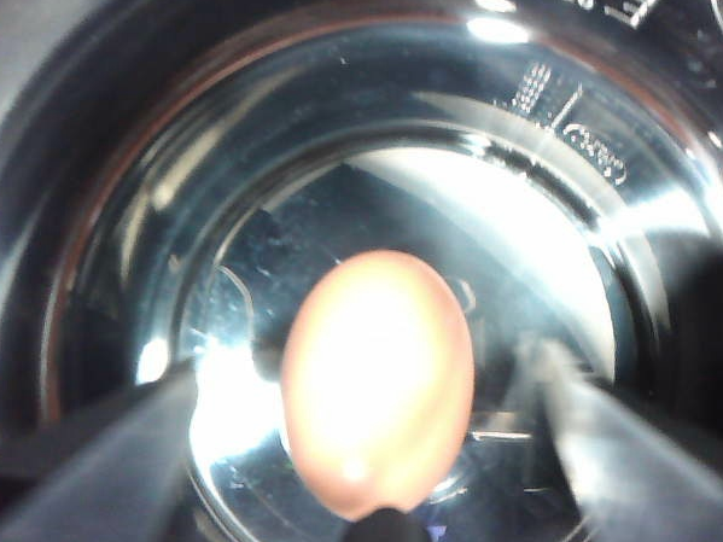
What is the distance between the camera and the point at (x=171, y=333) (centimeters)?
About 16.2 cm.
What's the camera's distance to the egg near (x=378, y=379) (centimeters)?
About 10.1 cm.
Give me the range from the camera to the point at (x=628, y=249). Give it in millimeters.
About 154 mm.
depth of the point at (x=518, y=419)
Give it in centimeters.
About 16.2 cm.
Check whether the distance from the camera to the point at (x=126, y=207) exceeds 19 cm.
No.
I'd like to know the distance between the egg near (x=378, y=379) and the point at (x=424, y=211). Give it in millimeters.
About 79 mm.
